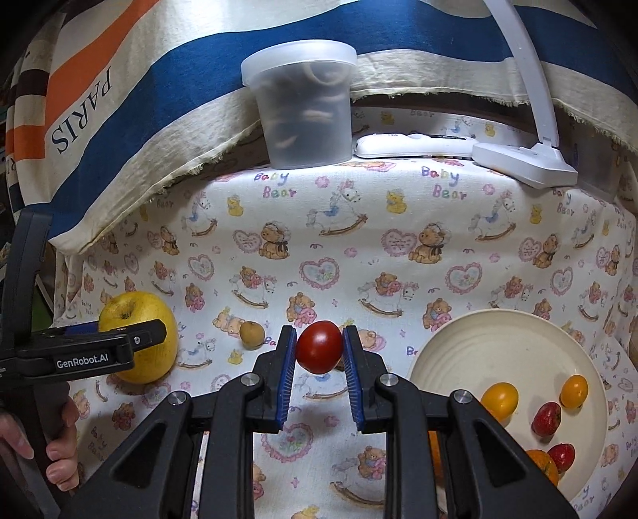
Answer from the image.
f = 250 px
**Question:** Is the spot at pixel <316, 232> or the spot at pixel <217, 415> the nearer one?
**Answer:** spot at pixel <217, 415>

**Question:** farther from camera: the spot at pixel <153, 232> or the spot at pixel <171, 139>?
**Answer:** spot at pixel <153, 232>

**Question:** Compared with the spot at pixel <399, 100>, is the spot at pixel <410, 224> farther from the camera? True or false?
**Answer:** false

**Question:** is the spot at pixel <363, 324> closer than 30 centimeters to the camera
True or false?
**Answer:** true

